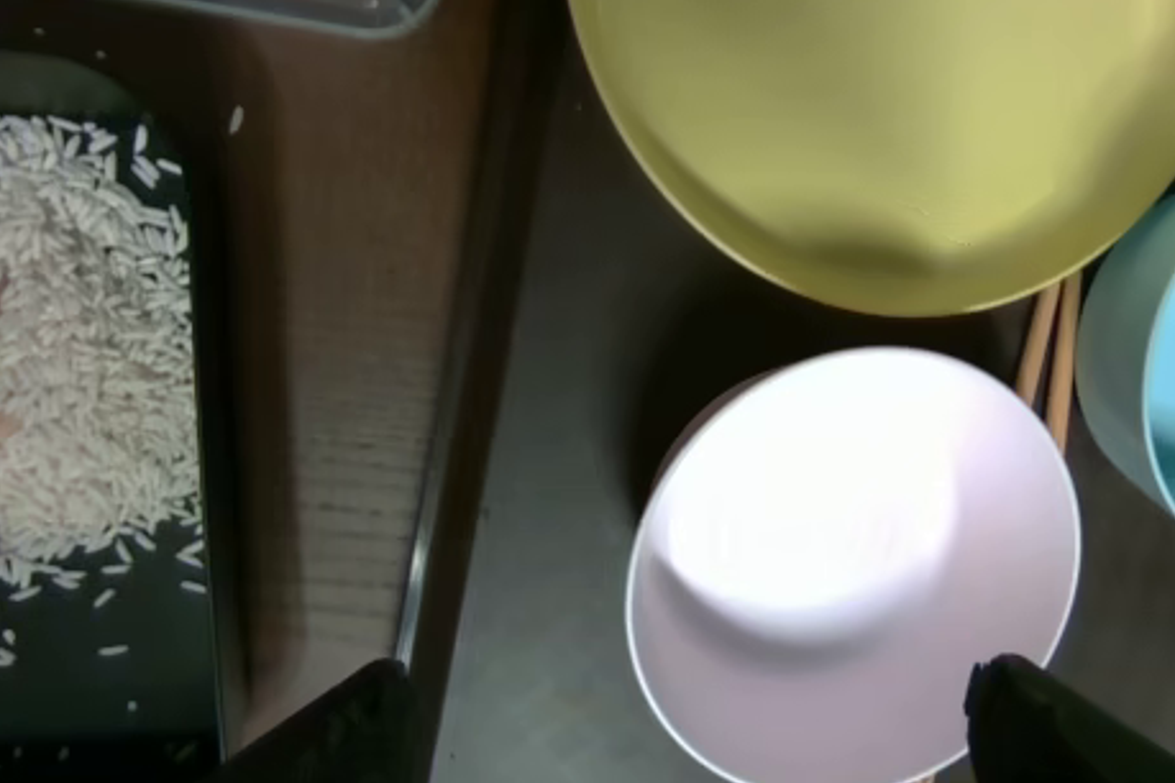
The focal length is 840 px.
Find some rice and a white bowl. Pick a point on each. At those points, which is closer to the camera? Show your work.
Rice: at (26, 267), depth: about 19.1 cm
White bowl: at (856, 551), depth: about 25.5 cm
Compare the depths: 19.1 < 25.5
Answer: rice
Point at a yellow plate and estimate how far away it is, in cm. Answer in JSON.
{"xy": [915, 113], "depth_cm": 23.0}
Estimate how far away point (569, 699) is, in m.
0.25
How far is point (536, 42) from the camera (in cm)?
20.9
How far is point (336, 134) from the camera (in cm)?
20.5
